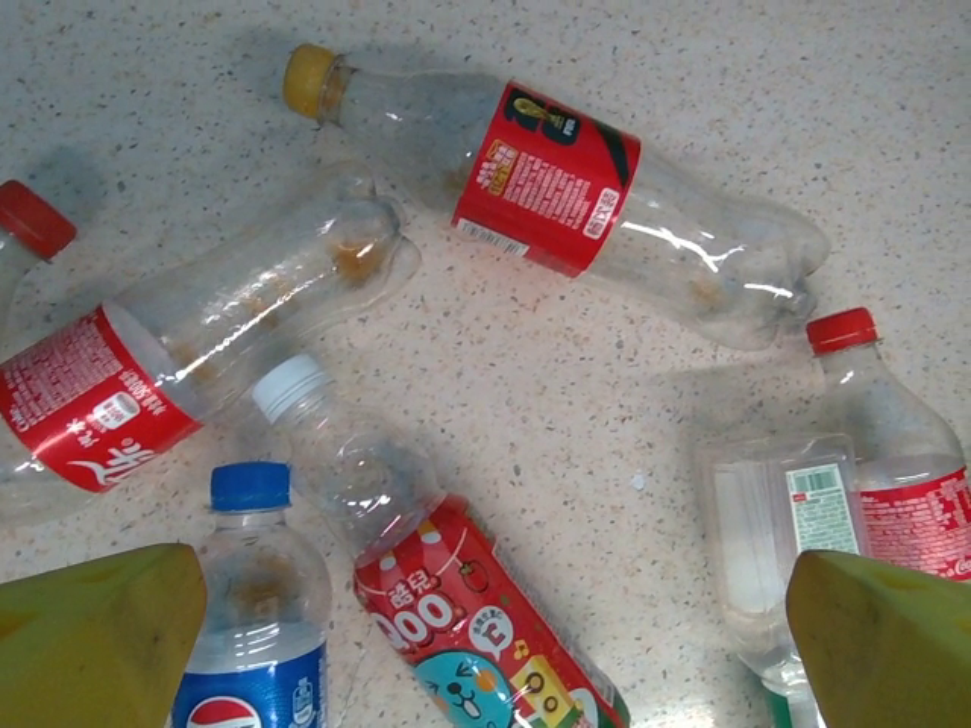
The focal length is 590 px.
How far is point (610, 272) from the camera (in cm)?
26.9
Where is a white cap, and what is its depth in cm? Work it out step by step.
Pixel: (298, 375)
Opposite edges: (258, 406), (318, 363)
Apparent span = √((318 − 258)² + (406 − 363)²) = 74 px
True span ≈ 3.0 cm
Distance = focal length × true span ÷ apparent span = 590 × 3.0 ÷ 74 = 23.9 cm
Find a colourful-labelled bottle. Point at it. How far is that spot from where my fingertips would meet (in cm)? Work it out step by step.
Where the fingertips would meet: at (493, 580), depth ≈ 9.3 cm
Colourful-labelled bottle: at (433, 584), depth ≈ 21.9 cm
Ahead = object depth − fingertip depth = 21.9 − 9.3 = 12.6 cm
Right of the fingertips ≈ -2.1 cm
Down from the fingertips ≈ 4.8 cm
Total distance = √(ahead² + right² + down²) = √(12.6² + (-2.1)² + 4.8²) = 13.6 cm
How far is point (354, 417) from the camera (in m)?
0.253
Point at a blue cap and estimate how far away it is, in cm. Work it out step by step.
Pixel: (240, 486)
Opposite edges: (211, 486), (289, 486)
Apparent span = 289 − 211 = 78 px
True span ≈ 2.9 cm
Distance = focal length × true span ÷ apparent span = 590 × 2.9 ÷ 78 = 21.9 cm
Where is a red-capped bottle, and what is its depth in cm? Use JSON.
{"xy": [912, 470], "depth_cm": 26.7}
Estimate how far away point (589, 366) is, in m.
0.306
